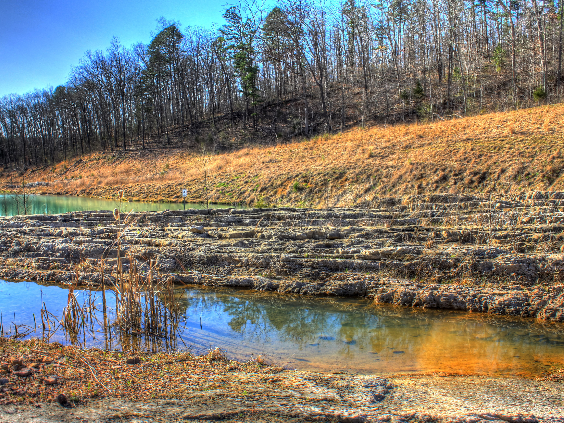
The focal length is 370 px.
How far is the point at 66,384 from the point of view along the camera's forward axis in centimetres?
380

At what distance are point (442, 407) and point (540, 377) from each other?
7.04 feet

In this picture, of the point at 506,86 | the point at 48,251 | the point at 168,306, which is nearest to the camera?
the point at 168,306

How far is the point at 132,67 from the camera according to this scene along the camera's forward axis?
189 feet

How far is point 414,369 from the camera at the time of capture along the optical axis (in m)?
5.23

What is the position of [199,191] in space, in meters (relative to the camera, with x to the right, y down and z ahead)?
(-6.35, -1.53, 28.55)

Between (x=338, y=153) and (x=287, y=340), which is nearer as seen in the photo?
(x=287, y=340)

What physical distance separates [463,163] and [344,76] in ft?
113

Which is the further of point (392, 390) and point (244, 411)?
point (392, 390)

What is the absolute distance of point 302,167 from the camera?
2575 centimetres

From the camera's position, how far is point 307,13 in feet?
140

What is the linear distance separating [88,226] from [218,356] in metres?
10.3

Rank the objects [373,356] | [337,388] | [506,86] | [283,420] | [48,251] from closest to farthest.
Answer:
[283,420], [337,388], [373,356], [48,251], [506,86]

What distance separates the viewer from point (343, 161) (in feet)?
80.1

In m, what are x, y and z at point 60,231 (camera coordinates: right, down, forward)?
(-7.41, 0.66, 12.32)

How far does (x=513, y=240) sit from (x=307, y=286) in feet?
16.8

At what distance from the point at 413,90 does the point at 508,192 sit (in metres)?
26.8

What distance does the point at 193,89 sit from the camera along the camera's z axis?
56.8 m

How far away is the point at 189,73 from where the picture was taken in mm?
57070

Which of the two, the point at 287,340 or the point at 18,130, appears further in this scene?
the point at 18,130

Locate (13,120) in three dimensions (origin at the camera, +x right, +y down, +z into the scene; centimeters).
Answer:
(-4954, -1677, 6790)

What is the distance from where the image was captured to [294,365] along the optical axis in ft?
17.6

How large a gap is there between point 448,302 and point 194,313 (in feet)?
16.8
